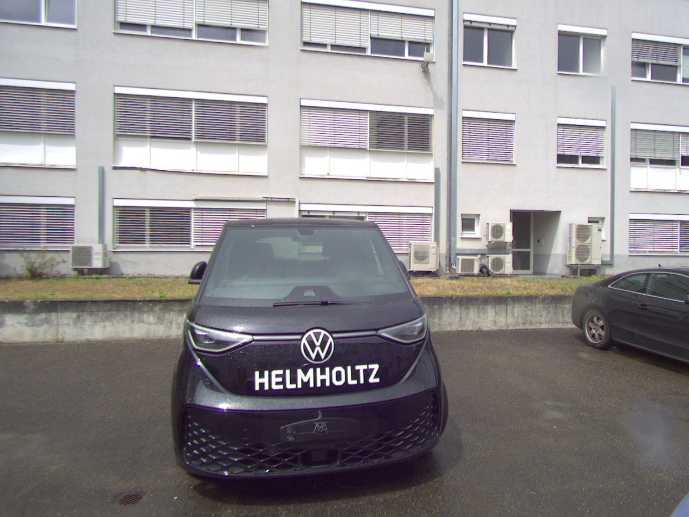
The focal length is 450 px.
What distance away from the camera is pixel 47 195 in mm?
12580

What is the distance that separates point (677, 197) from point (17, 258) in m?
21.1

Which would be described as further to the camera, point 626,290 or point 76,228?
point 76,228

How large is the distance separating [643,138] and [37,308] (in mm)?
18105

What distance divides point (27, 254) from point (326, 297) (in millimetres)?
12227

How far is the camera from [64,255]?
12642 millimetres

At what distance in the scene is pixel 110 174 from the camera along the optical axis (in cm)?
1281

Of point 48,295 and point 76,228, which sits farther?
point 76,228

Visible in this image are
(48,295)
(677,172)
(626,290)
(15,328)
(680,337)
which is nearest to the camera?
(680,337)

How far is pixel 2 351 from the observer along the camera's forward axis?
6874 mm

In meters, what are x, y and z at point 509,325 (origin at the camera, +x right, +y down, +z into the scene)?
(3.27, 1.28, 8.78)

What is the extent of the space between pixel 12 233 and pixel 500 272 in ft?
46.3

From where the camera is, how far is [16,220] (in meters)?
12.7

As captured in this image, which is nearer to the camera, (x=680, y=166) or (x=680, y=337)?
(x=680, y=337)

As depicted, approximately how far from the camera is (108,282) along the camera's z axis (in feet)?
35.6

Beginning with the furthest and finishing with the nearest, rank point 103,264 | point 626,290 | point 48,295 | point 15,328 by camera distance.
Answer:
point 103,264
point 48,295
point 15,328
point 626,290

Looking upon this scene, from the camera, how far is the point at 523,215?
56.9 ft

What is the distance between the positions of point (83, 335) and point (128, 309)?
0.81m

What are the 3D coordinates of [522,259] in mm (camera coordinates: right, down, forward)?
(7093, 29, 17548)

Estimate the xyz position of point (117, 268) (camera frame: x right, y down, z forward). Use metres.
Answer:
(-6.42, 0.26, 12.86)

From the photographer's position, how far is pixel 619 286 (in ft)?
22.8

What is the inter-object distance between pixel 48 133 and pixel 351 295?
1304 cm

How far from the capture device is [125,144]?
42.8 ft
